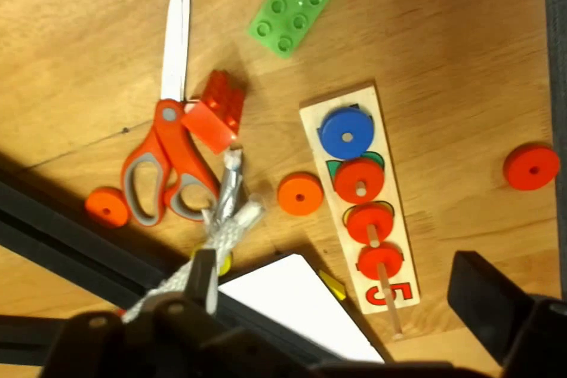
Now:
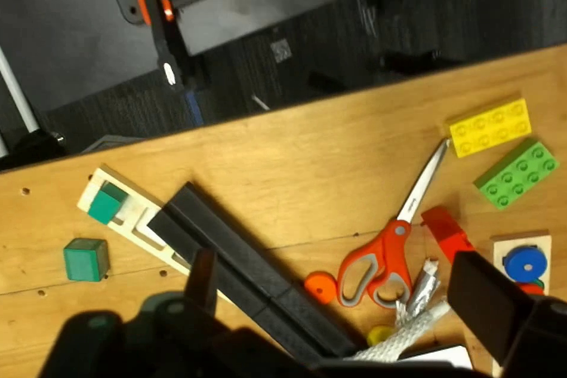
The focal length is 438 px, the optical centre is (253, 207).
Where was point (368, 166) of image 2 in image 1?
[97, 26]
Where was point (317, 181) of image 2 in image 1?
[41, 62]
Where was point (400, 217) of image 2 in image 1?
[164, 95]
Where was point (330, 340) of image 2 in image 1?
[135, 273]
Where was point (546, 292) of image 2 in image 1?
[390, 168]
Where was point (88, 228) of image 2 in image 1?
out of view
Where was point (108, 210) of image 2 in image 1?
out of view
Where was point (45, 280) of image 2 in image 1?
out of view
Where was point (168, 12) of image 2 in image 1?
out of view
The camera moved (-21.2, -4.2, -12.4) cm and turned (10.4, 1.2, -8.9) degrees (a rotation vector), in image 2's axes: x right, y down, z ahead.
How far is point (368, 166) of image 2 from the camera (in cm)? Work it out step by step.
Match in image 1: (97, 26)
Lens distortion: small
Without the rotation = (97, 26) rotated by (-10.4, -1.2, 8.9) degrees = (119, 91)
Parallax in x = 119 − 368 = -249 px
Pixels from centre = 119 − 253 = -134 px
Depth = (focal length × move right − pixels from centre × move ahead) / parallax = (438 × (-21.2) − (-134) × (-12.4)) / (-249) = (-9285.6 − 1661.6) / (-249) = -10947.2 / (-249) = 44.0 cm
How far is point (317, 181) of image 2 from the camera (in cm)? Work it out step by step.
Match in image 1: (41, 62)
Lens distortion: small
Without the rotation = (41, 62) rotated by (-10.4, -1.2, 8.9) degrees = (58, 115)
Parallax in x = 58 − 317 = -259 px
Pixels from centre = 58 − 253 = -195 px
Depth = (focal length × move right − pixels from centre × move ahead) / parallax = (438 × (-21.2) − (-195) × (-12.4)) / (-259) = (-9285.6 − 2418) / (-259) = -11703.6 / (-259) = 45.2 cm
